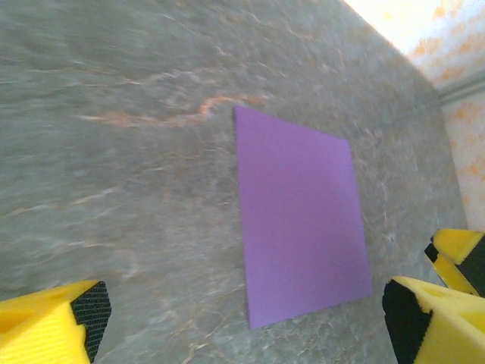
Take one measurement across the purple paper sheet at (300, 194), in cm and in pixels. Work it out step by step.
Physical size ≈ 18.9 cm
Opposite edges: (294, 124), (310, 311)
Apparent size = sqrt((310 - 294)^2 + (311 - 124)^2) = 188 px
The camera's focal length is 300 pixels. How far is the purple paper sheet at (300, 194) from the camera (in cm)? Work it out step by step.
Depth = focal length * physical size / apparent size = 300 * 18.9 / 188 = 30.2 cm
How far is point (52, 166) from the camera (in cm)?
17.2
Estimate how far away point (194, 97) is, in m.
0.247
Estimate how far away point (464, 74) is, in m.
0.690
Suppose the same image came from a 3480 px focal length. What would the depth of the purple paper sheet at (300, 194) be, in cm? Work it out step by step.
Depth = focal length * physical size / apparent size = 3480 * 18.9 / 188 = 349.9 cm
